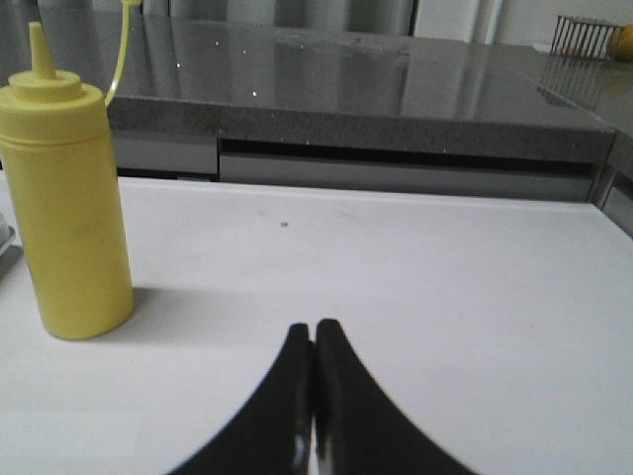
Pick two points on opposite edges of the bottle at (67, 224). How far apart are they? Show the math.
True size ~ 20.2 cm
Edges: (38, 23), (84, 337)
Size in pixels = sqrt((84 - 38)**2 + (337 - 23)**2) = 317 px
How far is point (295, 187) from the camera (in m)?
0.595
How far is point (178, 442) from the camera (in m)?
0.281
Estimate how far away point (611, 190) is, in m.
0.578
